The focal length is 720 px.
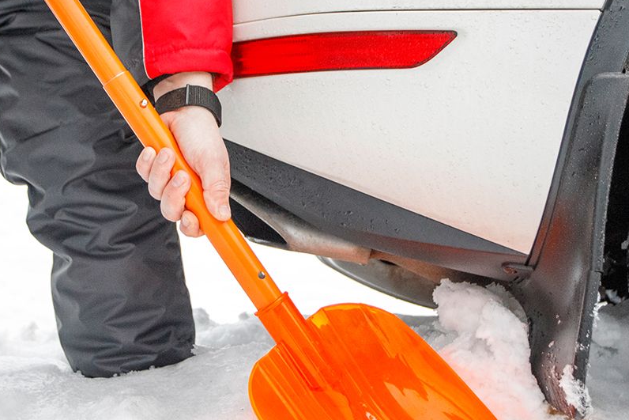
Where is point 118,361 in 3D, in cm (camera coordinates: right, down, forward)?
(-36, 27, 131)

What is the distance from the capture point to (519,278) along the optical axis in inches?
40.2

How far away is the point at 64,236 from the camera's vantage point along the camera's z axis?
1.31 meters

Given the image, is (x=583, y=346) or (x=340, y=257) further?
(x=340, y=257)

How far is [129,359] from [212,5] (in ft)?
2.24

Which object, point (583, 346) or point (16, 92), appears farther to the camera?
point (16, 92)

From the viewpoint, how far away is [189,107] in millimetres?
964

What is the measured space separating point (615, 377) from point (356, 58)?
69 cm

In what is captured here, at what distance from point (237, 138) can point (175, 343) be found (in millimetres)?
512

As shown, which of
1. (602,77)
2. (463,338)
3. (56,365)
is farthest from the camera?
(56,365)

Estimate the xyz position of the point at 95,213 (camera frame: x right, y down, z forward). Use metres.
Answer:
(-0.40, 0.01, 1.28)

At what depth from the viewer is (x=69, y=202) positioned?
1284mm

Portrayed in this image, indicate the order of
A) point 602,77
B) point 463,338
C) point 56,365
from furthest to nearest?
point 56,365 > point 463,338 > point 602,77

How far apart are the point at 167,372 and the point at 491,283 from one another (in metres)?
0.57

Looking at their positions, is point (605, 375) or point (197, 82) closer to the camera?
point (197, 82)

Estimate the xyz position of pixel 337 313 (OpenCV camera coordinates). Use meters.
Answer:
(0.03, 0.16, 1.11)

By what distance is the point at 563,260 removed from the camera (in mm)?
930

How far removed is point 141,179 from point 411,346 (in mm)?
576

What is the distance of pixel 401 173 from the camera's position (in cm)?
92

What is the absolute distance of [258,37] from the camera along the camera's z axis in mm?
958

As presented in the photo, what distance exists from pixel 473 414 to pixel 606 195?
0.34 meters

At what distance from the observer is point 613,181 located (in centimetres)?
118

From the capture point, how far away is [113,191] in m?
1.29
